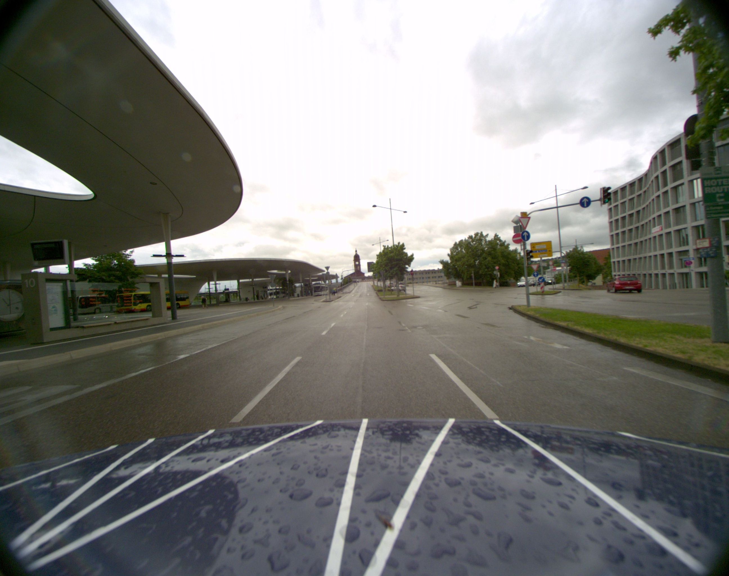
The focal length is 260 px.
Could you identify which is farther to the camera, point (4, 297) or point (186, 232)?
point (186, 232)

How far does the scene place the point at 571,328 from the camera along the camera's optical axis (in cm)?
838

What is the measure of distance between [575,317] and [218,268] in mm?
51785

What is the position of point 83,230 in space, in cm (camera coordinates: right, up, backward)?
(-2072, 440, -1879)

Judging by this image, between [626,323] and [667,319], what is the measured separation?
109 inches

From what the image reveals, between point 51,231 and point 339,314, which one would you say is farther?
point 51,231

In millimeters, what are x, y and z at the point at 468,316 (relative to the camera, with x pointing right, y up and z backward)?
(5322, -1341, -13271)

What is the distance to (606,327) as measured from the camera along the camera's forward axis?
8.19 meters

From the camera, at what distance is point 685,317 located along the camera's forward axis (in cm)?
993

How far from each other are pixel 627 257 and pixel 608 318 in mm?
77091

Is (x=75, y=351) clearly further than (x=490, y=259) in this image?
No

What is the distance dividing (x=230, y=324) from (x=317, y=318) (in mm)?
4691

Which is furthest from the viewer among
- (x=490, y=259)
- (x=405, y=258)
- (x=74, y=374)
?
(x=490, y=259)

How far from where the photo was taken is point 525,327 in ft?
31.3

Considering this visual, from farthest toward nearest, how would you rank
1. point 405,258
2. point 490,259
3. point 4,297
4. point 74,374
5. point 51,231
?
point 490,259 → point 405,258 → point 51,231 → point 4,297 → point 74,374

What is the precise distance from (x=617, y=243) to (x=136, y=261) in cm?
10577

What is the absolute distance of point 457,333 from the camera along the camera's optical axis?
8.97 meters

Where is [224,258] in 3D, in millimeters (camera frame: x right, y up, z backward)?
(-23443, 5404, -42565)

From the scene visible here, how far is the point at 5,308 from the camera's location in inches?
524

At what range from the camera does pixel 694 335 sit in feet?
21.8

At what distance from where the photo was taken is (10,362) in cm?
672

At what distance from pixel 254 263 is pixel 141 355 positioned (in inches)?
1619

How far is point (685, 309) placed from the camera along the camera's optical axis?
11.9m
